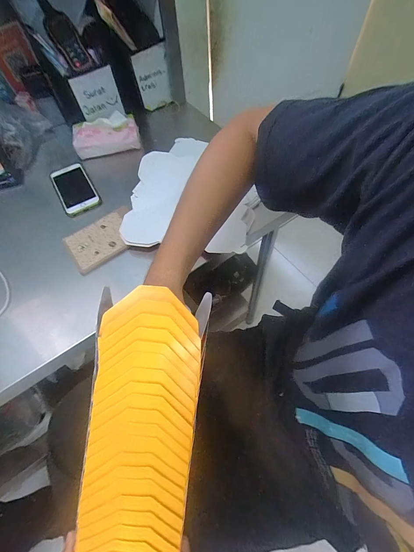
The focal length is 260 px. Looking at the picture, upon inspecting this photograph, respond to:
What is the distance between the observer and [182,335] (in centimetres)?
25.2

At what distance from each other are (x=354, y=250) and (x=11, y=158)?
0.794 m

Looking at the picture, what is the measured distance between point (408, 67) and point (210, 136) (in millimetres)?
709

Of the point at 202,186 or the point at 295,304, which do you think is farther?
the point at 295,304

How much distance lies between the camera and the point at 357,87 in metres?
0.224

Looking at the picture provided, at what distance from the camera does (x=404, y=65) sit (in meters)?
0.201

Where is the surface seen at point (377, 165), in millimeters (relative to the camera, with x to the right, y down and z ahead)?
(130, -84, 202)

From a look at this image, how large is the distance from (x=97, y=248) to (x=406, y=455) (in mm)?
533

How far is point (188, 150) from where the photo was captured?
695 mm

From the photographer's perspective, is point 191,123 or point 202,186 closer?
point 202,186

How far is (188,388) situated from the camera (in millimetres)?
253

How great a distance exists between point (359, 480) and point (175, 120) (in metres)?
0.891

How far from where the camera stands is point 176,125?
79.5 cm

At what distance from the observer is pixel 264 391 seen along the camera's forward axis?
429mm

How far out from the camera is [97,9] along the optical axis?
0.607m

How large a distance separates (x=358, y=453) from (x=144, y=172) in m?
0.609

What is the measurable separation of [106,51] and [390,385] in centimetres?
89.1

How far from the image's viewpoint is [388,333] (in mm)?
207

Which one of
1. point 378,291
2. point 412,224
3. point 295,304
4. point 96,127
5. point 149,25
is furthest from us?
point 295,304

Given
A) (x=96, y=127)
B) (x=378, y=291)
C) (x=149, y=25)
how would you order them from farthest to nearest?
(x=149, y=25) > (x=96, y=127) > (x=378, y=291)

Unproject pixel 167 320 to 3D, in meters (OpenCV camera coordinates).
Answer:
(-0.037, 0.042, 0.251)

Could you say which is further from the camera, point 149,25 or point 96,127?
point 149,25

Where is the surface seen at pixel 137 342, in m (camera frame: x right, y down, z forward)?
(-0.064, 0.061, 0.245)
